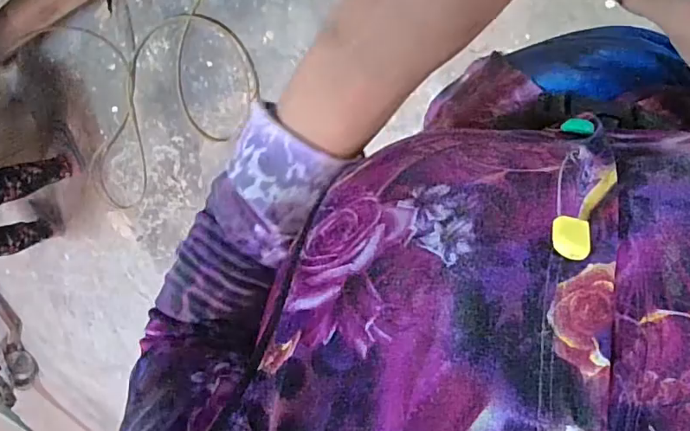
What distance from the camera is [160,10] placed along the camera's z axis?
143.7 centimetres

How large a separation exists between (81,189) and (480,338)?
1918 mm

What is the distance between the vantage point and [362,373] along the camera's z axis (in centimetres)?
16.4

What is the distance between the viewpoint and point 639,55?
0.910ft

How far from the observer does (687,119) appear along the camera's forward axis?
0.242m

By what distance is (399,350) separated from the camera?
16.3 cm

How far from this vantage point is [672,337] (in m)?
0.136

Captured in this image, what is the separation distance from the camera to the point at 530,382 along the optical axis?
0.145 meters

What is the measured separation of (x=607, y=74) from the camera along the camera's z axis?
0.874 ft

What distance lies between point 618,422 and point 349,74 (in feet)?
0.571

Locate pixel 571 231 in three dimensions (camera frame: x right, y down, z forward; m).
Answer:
(0.072, 0.005, 0.160)

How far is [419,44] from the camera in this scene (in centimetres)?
21.3

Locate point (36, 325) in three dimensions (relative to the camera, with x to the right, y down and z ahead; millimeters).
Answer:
(-1583, 505, 2327)

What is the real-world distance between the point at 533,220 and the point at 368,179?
0.072 metres

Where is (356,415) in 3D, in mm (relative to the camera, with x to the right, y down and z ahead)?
(2, 62, 158)
